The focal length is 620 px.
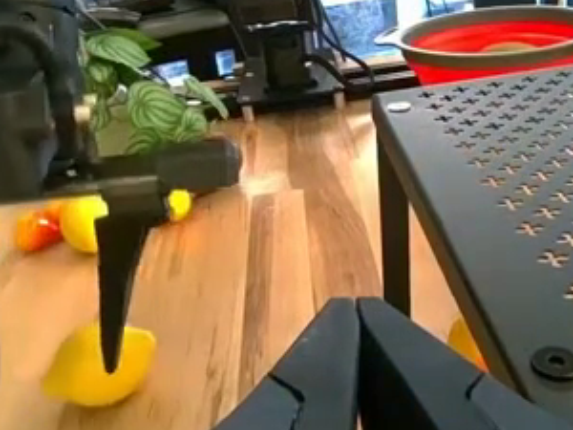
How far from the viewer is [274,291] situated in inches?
16.04

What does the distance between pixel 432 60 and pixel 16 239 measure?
0.396 metres

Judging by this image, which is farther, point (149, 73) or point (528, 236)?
point (149, 73)

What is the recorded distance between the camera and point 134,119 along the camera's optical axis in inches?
22.40

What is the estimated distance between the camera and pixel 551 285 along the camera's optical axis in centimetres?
14.5

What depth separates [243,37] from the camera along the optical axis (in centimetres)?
84.3

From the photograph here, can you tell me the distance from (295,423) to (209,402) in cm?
27.6

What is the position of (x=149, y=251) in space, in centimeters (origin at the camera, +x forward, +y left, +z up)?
(48.2, 10.5, -2.8)

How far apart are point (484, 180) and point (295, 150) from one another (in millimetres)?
431

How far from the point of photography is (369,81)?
74.2 centimetres

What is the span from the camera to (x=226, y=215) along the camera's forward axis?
520mm

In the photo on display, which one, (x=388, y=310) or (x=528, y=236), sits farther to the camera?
(x=528, y=236)

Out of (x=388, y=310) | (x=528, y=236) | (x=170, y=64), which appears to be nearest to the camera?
(x=388, y=310)

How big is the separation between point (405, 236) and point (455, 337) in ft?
0.189

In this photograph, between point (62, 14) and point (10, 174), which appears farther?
point (62, 14)

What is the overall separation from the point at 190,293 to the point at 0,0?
0.226 metres

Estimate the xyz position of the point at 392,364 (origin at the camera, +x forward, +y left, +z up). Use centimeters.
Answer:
(7.8, -1.3, -1.9)

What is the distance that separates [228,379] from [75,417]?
0.082 meters

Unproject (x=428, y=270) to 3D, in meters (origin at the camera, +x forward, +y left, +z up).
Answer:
(0.402, -0.093, -0.036)

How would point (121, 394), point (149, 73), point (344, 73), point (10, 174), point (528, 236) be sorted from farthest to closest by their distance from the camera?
point (344, 73) → point (149, 73) → point (121, 394) → point (10, 174) → point (528, 236)

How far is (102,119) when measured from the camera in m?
0.574

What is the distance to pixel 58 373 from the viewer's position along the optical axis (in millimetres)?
323

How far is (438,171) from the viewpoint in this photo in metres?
0.213
